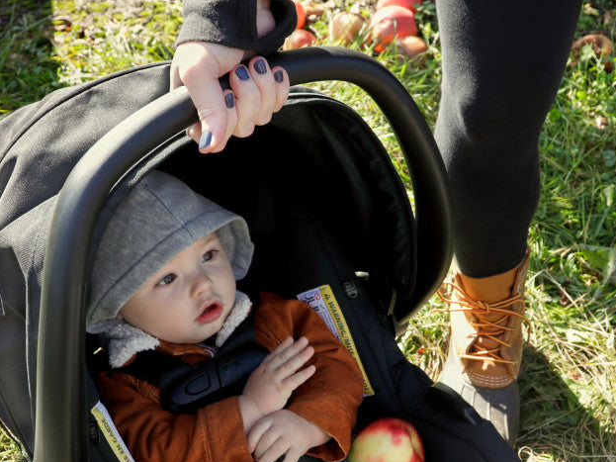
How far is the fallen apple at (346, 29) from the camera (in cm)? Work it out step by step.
Endpoints: (328, 24), (364, 24)
Physical span: about 14.2 cm
Span in pixels = 364 - 328 = 36 px
Focal length: about 810 px
Distance from the camera = focal length * physical span / span in pixels = 810 * 14.2 / 36 = 319.5 cm
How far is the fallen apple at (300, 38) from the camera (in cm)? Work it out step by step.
Endpoints: (283, 44), (316, 40)
Physical span: about 12.8 cm
Span in pixels = sqrt((316 - 283)^2 + (44 - 40)^2) = 33 px
Distance from the camera = focal length * physical span / span in pixels = 810 * 12.8 / 33 = 314.2 cm
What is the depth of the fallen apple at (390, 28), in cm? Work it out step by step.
Endpoints: (369, 34), (414, 15)
Physical span: about 19.5 cm
Span in pixels = sqrt((414 - 369)^2 + (34 - 15)^2) = 49 px
Distance from the camera = focal length * physical span / span in pixels = 810 * 19.5 / 49 = 322.3 cm
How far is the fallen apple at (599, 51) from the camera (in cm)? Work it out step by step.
Endpoints: (571, 53), (614, 53)
Physical span: about 17.1 cm
Span in pixels = 614 - 571 = 43 px
Distance from the camera = focal length * physical span / span in pixels = 810 * 17.1 / 43 = 322.1 cm
